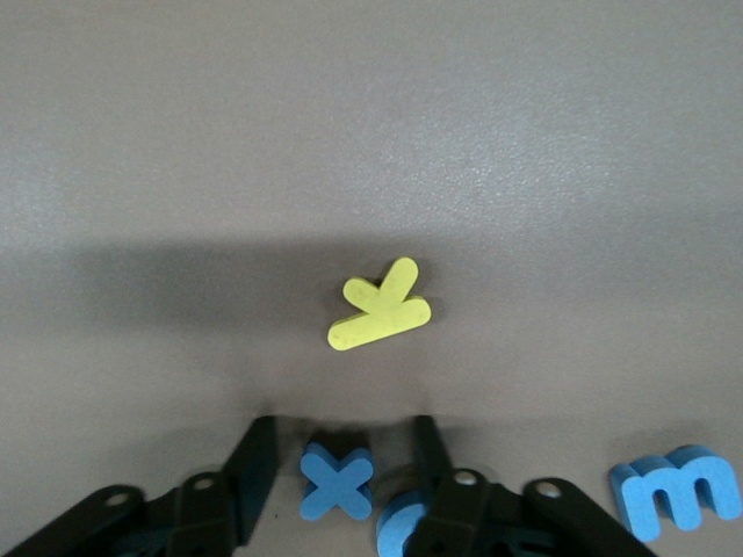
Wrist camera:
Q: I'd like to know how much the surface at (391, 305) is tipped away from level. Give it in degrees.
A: 2 degrees
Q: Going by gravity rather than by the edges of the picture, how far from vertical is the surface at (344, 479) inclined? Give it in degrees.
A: 90 degrees
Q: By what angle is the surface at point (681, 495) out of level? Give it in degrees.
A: 1 degree
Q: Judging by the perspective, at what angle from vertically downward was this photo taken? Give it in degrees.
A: 6 degrees
